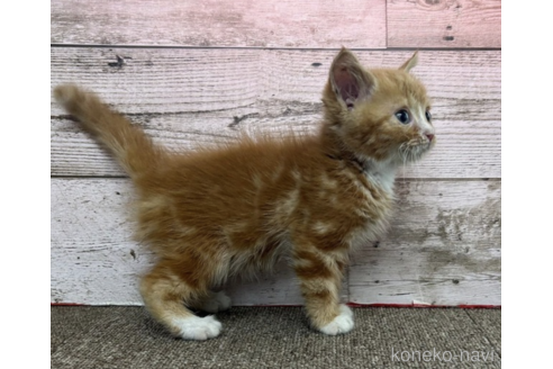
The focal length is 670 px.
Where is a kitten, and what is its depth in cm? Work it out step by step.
Location: (270, 194)
Edge pixels: (138, 237), (432, 136)
Apparent size = sqrt((432 - 138)**2 + (237 - 136)**2) = 311 px
Actual size ~ 22.0 cm
Distance from the camera = focal length * actual size / apparent size = 670 * 22.0 / 311 = 47.4 cm
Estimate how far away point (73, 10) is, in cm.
52.3
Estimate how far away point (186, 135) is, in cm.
53.0
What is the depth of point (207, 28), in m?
0.523
